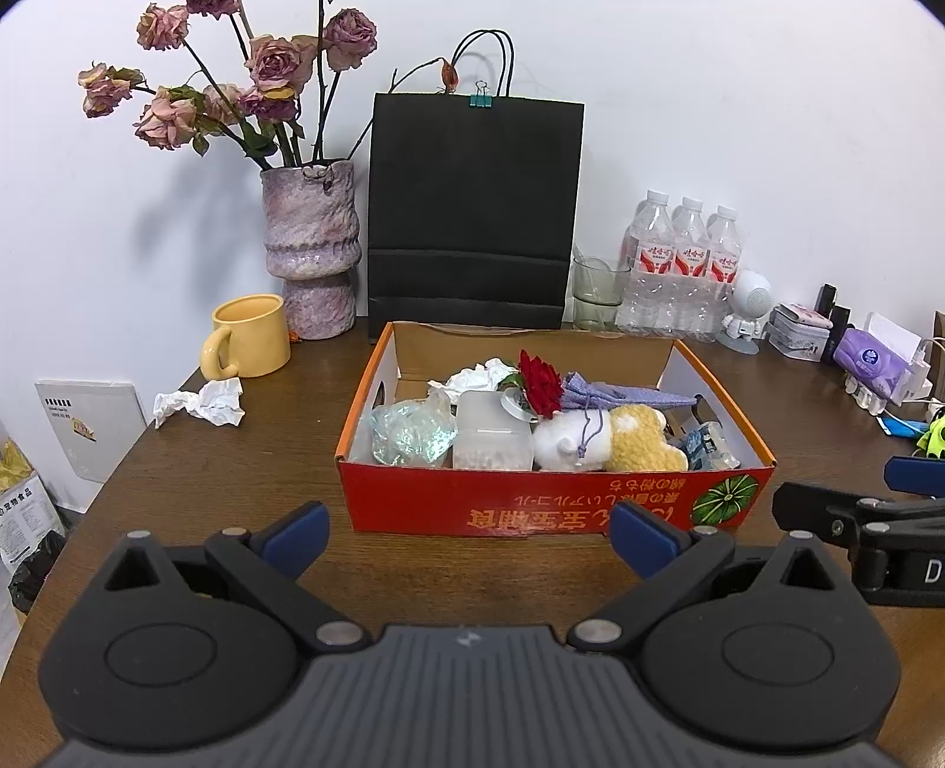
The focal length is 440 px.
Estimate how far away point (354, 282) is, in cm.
63.4
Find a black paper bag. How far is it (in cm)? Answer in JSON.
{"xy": [473, 190], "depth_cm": 47.9}
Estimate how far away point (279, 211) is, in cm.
46.7
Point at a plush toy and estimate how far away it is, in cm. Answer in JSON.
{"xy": [625, 438], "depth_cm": 33.6}
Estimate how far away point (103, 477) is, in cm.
85.9
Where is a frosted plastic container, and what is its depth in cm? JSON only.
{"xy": [494, 438], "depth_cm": 34.4}
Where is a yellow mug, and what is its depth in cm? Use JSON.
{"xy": [247, 345], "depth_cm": 46.4}
